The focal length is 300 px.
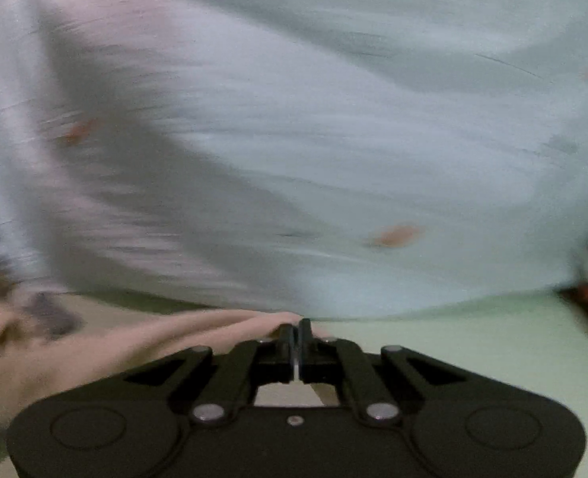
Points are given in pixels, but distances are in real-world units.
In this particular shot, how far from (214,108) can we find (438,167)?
25.9 centimetres

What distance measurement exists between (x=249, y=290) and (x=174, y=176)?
7.69 inches

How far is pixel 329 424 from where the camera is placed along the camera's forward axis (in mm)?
51

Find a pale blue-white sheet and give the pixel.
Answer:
(332, 136)

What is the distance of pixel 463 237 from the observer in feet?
1.20

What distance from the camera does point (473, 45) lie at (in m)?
0.24

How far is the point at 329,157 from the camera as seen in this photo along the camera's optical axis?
0.31m

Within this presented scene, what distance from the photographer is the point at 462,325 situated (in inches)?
16.17

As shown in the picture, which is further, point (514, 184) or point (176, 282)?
point (176, 282)

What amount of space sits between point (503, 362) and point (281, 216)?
38.3cm

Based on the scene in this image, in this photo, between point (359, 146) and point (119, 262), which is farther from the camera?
point (119, 262)

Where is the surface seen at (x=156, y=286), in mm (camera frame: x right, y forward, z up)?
(-225, 445, -75)

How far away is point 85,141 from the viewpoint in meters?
0.34

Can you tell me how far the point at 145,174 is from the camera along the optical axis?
0.35 metres

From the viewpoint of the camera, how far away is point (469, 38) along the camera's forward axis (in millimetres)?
234

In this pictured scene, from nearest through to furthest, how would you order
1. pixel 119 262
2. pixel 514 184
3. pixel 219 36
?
pixel 219 36
pixel 514 184
pixel 119 262

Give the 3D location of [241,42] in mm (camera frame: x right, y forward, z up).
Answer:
(-58, 269, 214)

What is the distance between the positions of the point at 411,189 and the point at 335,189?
0.292 ft
